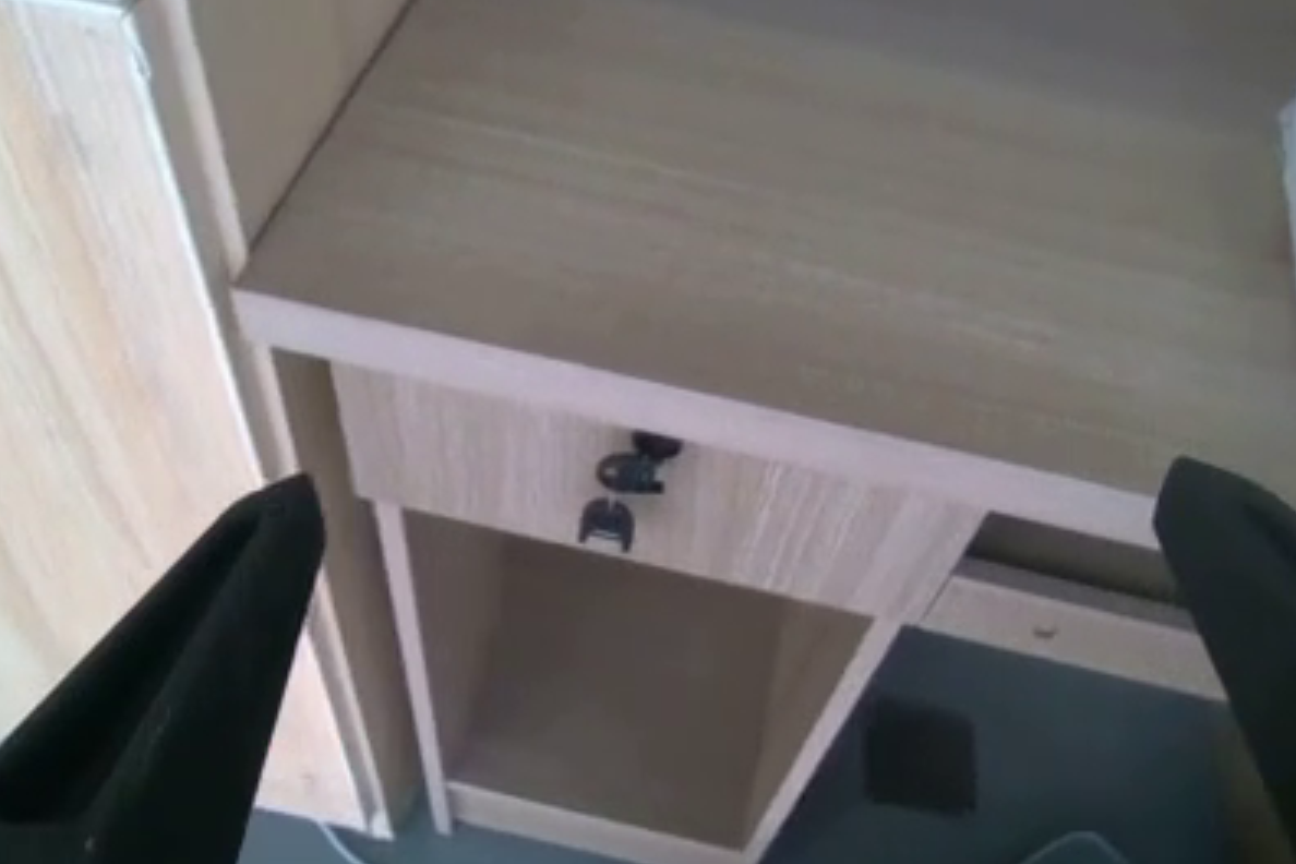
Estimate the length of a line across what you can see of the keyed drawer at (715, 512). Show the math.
True size ≈ 28.1 cm
Edge pixels: (346, 428), (946, 566)
Apparent size = √((946 − 346)² + (566 − 428)²) = 616 px
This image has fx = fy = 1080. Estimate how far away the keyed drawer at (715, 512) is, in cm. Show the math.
Depth = focal length × true size / apparent size = 1080 × 28.1 / 616 = 49.3 cm
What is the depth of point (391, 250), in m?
0.44
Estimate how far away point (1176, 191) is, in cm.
51.3
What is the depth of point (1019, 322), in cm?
45.1
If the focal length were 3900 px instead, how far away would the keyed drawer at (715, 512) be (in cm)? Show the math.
Depth = focal length × true size / apparent size = 3900 × 28.1 / 616 = 177.9 cm
